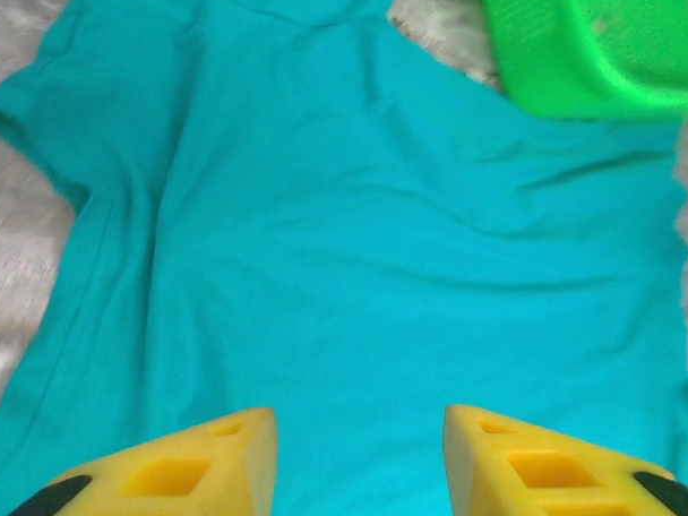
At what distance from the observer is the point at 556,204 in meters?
0.356

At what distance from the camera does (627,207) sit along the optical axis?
1.276 ft

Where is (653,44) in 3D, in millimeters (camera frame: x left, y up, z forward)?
(-328, 226, 462)

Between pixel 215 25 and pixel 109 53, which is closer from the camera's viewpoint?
pixel 109 53

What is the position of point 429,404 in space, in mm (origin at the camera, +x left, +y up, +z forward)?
(-54, -92, 276)

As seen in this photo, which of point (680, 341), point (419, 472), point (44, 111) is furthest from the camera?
point (680, 341)

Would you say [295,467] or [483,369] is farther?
[483,369]

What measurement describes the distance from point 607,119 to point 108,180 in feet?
1.274

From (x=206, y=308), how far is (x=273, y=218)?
63 millimetres

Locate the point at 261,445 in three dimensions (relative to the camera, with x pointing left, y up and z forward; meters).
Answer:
(0.015, -0.034, 0.081)

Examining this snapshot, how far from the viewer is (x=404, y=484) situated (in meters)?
0.258

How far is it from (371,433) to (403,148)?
0.600 ft

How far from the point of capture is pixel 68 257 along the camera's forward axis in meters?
0.212

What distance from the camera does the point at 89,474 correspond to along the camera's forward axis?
0.064 metres

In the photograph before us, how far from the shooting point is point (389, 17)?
32.4cm

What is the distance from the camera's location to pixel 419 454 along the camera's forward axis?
266 mm

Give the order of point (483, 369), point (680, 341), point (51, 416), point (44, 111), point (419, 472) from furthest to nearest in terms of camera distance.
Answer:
point (680, 341) → point (483, 369) → point (419, 472) → point (44, 111) → point (51, 416)

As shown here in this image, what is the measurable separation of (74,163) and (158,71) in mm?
69

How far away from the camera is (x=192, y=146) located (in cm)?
24.5

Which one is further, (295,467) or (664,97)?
(664,97)

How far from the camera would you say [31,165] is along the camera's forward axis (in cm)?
21.4

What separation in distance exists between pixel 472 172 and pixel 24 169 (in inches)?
10.66

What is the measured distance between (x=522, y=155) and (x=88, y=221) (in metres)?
0.304
